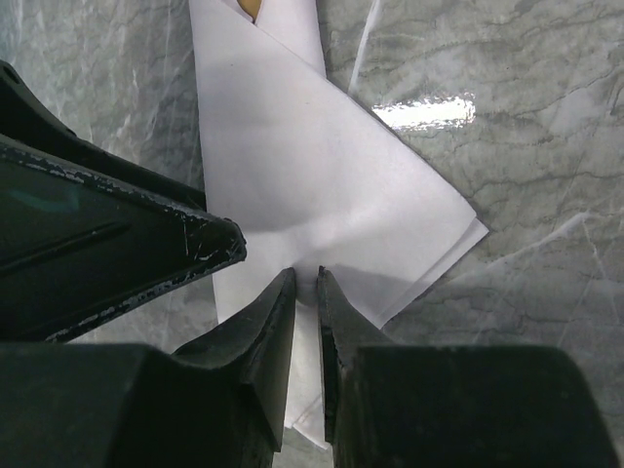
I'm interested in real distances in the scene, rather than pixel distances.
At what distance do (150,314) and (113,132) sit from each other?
11.2cm

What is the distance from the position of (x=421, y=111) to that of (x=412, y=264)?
52mm

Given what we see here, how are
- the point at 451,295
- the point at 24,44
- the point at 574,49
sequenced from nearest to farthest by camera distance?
1. the point at 574,49
2. the point at 451,295
3. the point at 24,44

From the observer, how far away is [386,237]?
0.137m

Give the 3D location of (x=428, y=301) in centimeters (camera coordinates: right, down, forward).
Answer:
(3.9, 2.5, 13.8)

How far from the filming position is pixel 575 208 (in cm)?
10.9

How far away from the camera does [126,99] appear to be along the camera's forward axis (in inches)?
8.30

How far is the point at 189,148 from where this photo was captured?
0.624 ft

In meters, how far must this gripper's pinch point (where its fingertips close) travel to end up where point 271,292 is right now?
0.032

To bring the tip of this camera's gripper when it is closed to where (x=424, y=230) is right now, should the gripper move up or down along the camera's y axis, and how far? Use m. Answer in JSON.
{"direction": "up", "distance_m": 0.019}

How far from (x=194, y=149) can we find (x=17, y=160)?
9.3cm

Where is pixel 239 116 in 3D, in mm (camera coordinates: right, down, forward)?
(-32, -46, 152)

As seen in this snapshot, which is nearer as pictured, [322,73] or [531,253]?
[531,253]

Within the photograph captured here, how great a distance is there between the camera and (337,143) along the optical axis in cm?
13.9

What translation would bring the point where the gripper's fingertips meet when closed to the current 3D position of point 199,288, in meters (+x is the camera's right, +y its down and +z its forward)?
(-0.060, 0.012, 0.058)

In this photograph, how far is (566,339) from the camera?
0.116m

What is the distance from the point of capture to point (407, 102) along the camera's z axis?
129 millimetres

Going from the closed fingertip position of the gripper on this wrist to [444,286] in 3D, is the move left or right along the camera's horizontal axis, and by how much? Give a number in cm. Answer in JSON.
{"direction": "right", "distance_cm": 4.9}

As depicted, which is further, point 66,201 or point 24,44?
point 24,44

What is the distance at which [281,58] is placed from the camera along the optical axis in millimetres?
141

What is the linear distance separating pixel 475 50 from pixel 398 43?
25mm

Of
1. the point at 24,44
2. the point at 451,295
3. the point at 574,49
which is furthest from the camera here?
the point at 24,44

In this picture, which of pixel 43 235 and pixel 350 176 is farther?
pixel 350 176

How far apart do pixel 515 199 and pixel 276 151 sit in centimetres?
8.5

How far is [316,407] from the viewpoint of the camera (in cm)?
15.4

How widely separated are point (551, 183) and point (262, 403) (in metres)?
0.099

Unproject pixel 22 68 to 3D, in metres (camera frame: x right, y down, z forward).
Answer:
(-0.209, -0.115, 0.268)
